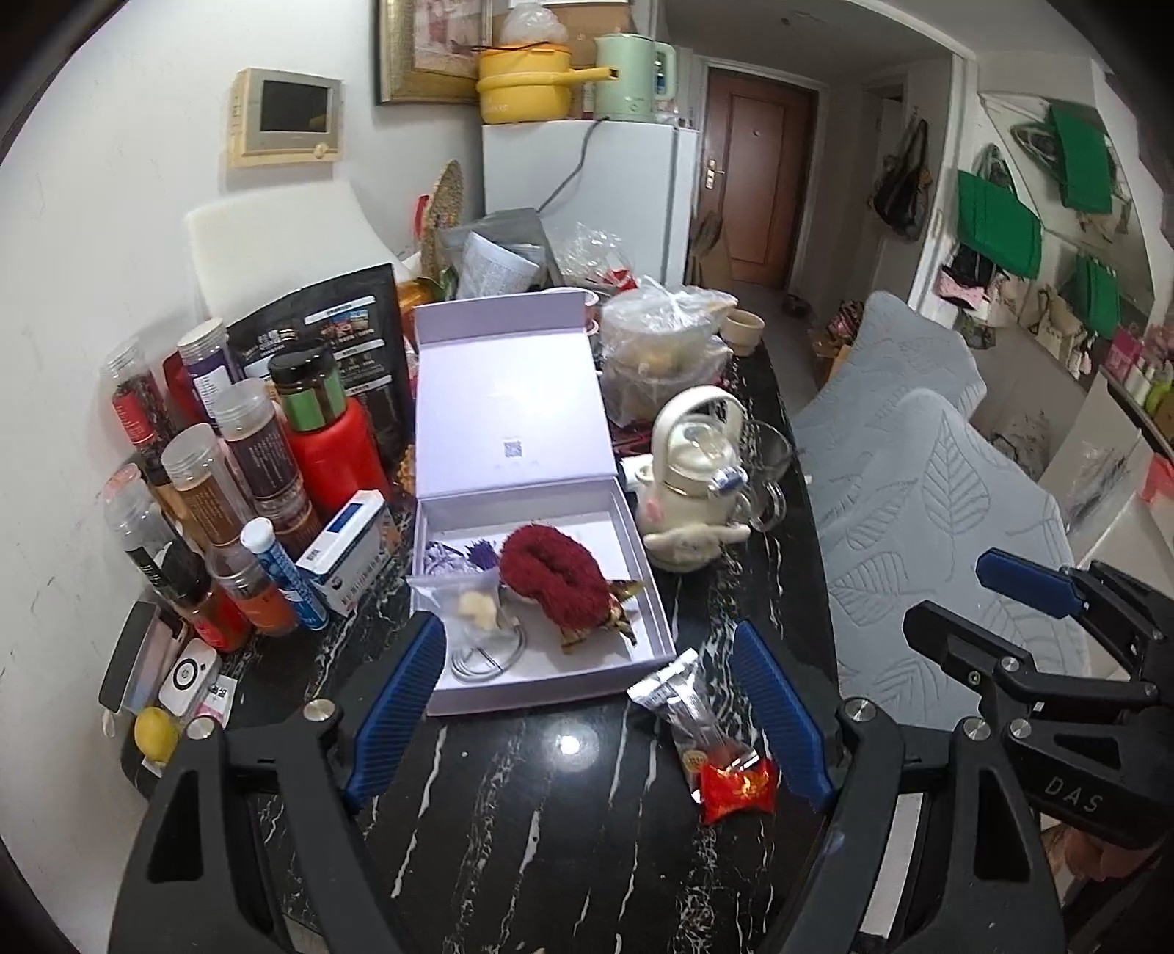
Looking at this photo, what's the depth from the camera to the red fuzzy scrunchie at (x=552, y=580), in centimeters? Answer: 35.0 cm
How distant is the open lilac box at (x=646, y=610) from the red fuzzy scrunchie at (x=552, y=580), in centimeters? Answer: 11.7 cm
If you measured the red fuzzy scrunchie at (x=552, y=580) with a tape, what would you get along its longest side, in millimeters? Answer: 110 mm
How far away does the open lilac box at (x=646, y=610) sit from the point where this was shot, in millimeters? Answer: 419 mm
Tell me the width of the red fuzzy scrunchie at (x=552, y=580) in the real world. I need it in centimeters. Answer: 6.1 cm
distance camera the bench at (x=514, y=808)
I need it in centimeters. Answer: 30.3 cm
